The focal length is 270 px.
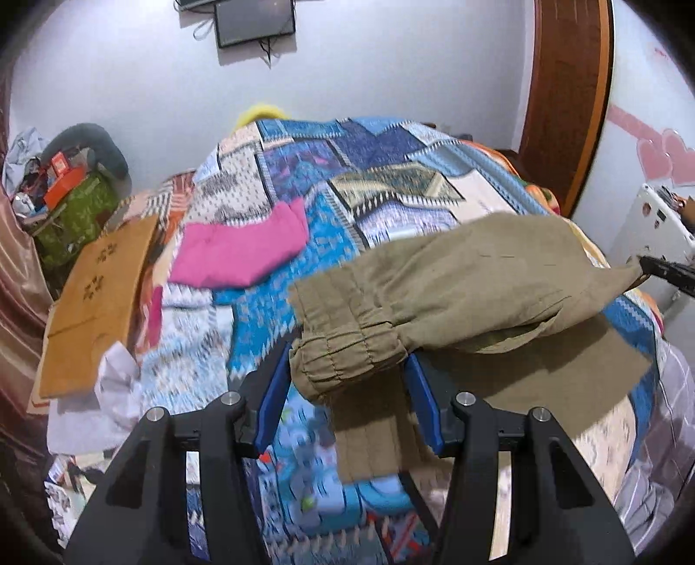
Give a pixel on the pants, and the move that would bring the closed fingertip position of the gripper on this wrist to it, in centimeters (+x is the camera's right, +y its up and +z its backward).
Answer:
(521,374), offset (11.5, -2.7, -1.1)

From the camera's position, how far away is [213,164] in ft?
2.023

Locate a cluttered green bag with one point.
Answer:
[70,209]

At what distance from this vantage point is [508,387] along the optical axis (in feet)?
0.454

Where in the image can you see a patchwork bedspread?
[348,174]

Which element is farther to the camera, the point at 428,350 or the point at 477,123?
the point at 477,123

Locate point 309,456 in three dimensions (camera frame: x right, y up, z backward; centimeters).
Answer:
(-2.8, -12.5, -15.7)

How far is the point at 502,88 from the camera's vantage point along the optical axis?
1.494 m

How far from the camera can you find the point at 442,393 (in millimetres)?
76

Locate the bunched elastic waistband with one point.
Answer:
(343, 348)

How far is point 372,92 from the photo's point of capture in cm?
134.5

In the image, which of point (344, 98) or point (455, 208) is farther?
point (344, 98)

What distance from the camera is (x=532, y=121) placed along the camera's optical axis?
1587mm

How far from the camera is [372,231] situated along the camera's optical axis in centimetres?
32.9

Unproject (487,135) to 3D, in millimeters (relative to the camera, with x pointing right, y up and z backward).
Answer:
(1191, 1244, -1823)

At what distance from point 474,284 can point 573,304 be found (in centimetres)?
5.7

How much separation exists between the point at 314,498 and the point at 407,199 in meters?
0.402

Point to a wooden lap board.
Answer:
[96,296]

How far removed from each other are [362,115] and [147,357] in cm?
167.7

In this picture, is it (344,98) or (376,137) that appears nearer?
(376,137)

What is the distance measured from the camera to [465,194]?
1.547ft

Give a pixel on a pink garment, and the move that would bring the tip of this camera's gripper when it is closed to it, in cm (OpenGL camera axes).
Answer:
(239,252), offset (-18.3, 8.1, -29.0)

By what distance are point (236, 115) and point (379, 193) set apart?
1290 millimetres
